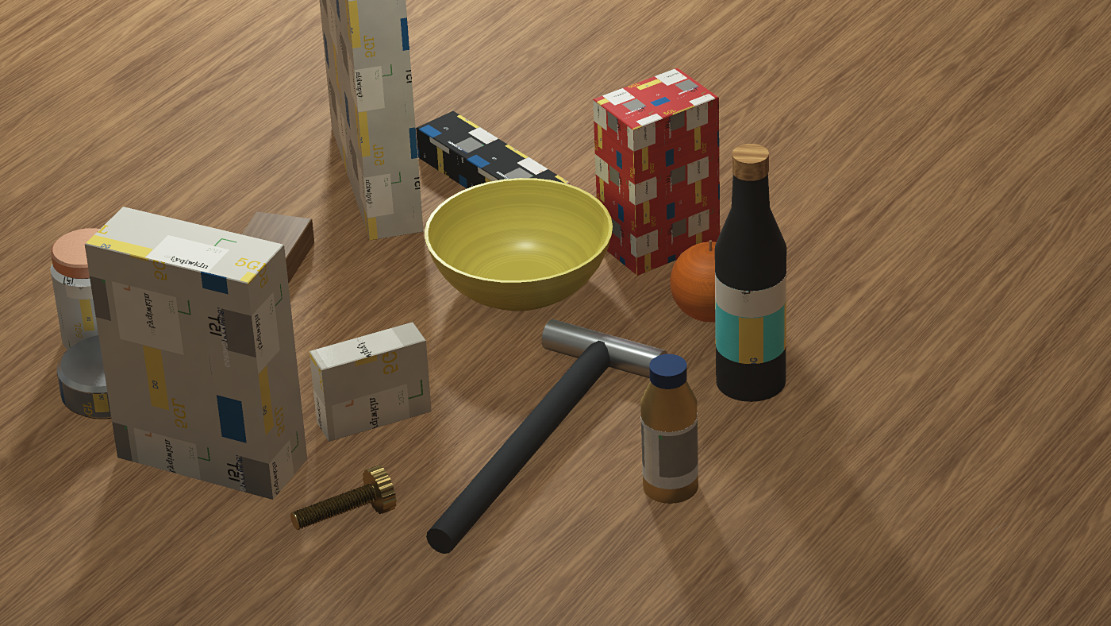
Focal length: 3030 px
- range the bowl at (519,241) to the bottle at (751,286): 0.33 m
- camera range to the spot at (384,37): 2.69 m
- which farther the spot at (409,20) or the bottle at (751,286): The spot at (409,20)
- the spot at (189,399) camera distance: 2.47 m
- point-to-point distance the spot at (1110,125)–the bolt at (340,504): 0.91 m
